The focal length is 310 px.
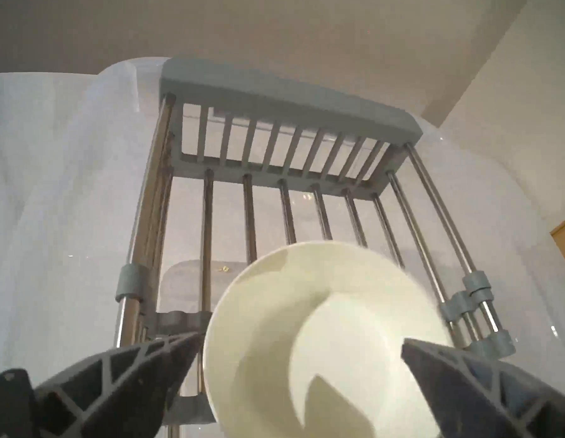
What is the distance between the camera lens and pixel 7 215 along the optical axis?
35.5cm

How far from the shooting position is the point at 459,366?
0.245ft

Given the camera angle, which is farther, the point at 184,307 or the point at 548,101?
the point at 548,101

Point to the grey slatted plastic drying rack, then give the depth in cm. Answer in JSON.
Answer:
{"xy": [289, 109], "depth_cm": 24.1}

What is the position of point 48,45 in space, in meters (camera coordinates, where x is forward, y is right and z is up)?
(0.711, -0.607, 0.460)

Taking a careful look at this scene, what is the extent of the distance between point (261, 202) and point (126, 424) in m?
0.43

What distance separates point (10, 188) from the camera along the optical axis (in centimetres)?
38.0

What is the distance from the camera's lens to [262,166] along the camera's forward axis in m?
0.28

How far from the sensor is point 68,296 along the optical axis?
12.52 inches

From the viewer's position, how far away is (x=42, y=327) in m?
0.29

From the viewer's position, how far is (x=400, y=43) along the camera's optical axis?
0.87 m

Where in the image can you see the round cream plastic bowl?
(327, 343)

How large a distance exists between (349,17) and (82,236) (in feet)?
2.74

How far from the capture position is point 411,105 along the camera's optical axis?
41.02 inches

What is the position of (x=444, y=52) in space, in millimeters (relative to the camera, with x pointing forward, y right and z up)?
(900, 498, 529)

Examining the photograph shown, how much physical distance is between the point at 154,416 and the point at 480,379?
9.4 centimetres

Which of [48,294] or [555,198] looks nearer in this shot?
[48,294]

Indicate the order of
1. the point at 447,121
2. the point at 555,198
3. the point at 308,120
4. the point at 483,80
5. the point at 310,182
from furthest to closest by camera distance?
1. the point at 447,121
2. the point at 483,80
3. the point at 555,198
4. the point at 310,182
5. the point at 308,120

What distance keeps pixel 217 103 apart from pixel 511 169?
3.166 feet
